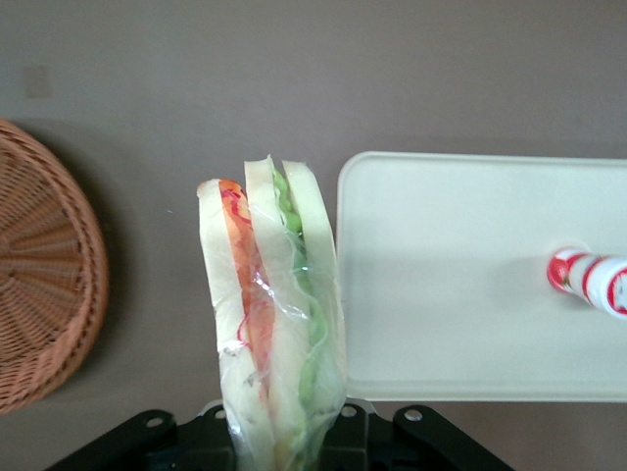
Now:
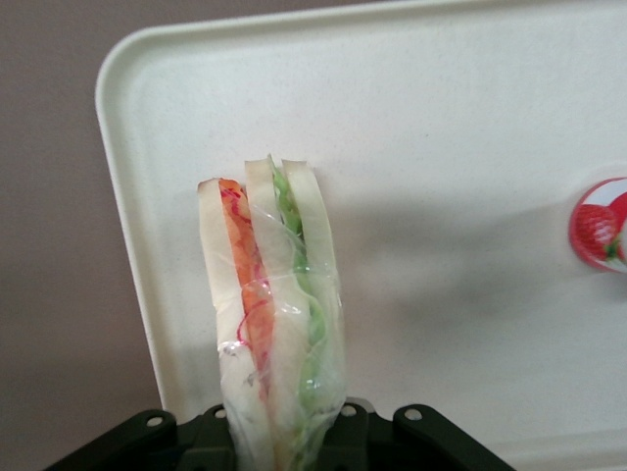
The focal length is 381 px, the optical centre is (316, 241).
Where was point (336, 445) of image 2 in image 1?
on the gripper
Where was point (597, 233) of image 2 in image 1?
[560, 273]
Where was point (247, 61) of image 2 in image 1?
[407, 169]
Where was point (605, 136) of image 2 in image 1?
[568, 227]
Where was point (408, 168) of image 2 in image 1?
[473, 229]
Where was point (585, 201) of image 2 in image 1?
[556, 257]
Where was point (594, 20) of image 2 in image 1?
[566, 174]
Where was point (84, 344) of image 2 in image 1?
hidden
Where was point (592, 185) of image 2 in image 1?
[559, 249]
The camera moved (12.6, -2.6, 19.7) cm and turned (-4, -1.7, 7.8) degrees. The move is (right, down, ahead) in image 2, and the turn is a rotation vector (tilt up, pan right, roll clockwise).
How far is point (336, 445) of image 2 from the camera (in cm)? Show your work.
Match in image 1: it moves with the camera, so can't triangulate
Depth by eye ≈ 9.2 cm
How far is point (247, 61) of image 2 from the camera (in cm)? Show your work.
Match in image 1: (407, 169)
Lens distortion: small
Without the rotation = (407, 169) rotated by (4, 1.7, -7.8) degrees = (408, 128)
Disparity in x = 408 - 247 = 161 px
Pixels from centre = 408 - 316 = 92 px
Depth = (focal length · move right - pixels from centre · move ahead) / disparity = (381 · 12.6 - 92 · 19.7) / 161 = (4800.6 - 1812.4) / 161 = 2988.2 / 161 = 18.6 cm
